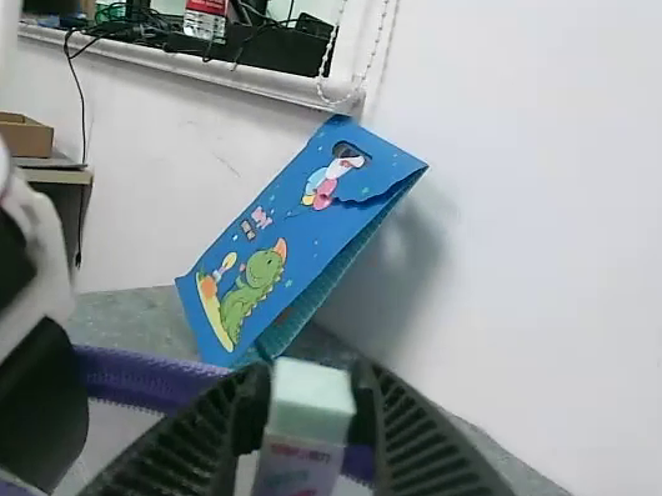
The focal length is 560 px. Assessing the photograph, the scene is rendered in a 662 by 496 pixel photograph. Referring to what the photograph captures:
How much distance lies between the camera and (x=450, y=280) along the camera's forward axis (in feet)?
1.756

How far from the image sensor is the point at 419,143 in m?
0.554

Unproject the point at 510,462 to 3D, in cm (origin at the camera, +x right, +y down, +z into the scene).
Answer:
(15.2, 18.2, 47.2)

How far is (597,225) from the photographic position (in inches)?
17.31

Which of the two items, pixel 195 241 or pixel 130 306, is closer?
pixel 130 306

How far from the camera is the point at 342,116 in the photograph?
0.573 m

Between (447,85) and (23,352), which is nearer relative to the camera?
(23,352)

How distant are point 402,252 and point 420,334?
8.4 cm

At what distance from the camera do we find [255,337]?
468mm

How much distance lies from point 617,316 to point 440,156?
0.210 metres

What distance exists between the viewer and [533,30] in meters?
0.474

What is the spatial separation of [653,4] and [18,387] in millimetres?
462

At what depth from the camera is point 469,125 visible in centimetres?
51.6

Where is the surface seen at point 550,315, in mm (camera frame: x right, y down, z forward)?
(182, 56, 468)

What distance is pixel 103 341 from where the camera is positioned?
0.519m

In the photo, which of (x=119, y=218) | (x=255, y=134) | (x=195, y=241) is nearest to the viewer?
(x=255, y=134)

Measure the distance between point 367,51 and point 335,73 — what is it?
44 mm

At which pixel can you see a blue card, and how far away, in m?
(291, 248), 0.489 m
